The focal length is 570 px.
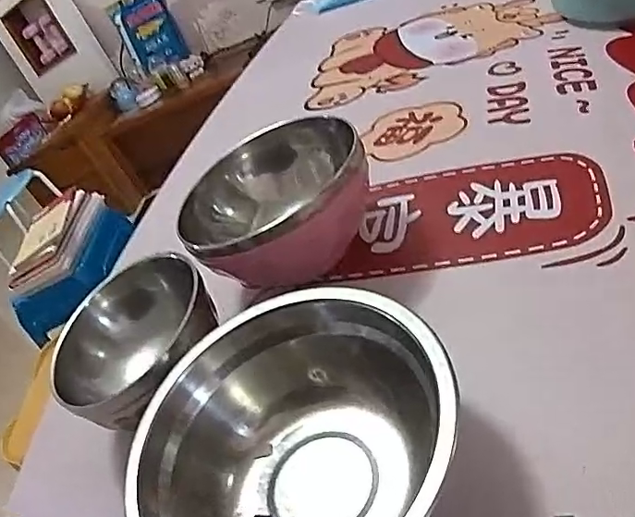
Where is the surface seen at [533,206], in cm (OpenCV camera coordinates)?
(12.6, -3.4, 32.0)

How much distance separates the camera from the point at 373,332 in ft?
0.807

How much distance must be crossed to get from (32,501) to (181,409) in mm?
172

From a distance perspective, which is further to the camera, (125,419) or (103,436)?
(103,436)

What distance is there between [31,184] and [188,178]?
6.799 feet

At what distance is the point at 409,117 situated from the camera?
45.5 cm

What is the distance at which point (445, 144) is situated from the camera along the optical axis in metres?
0.406

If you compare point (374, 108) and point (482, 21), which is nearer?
point (374, 108)

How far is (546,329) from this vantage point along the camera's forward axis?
0.254 meters

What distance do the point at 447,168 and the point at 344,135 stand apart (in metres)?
0.085

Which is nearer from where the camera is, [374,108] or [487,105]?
[487,105]

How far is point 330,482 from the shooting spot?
0.798 feet

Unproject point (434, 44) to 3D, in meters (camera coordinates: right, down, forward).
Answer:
(0.113, -0.228, 0.557)

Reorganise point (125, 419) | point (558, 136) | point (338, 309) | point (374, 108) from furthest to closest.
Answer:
point (374, 108)
point (558, 136)
point (125, 419)
point (338, 309)

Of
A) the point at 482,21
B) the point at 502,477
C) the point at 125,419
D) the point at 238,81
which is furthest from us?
the point at 238,81

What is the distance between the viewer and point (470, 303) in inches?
11.24

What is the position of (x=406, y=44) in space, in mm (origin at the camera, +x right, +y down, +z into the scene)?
(87, -237, 586)

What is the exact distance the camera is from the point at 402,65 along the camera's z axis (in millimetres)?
546

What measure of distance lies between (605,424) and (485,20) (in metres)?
0.492

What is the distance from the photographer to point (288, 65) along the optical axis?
2.242 ft

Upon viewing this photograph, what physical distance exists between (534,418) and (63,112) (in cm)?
256.3

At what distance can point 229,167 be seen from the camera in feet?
1.235

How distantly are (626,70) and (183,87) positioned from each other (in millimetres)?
2056
